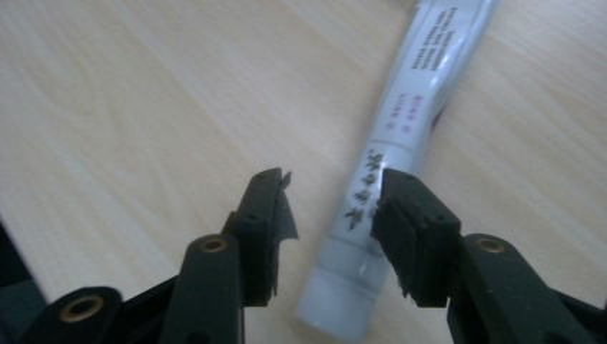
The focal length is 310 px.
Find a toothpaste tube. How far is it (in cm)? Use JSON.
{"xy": [347, 278], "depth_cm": 12.7}
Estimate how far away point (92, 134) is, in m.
0.169
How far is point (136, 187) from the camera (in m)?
0.159
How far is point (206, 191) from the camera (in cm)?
15.7
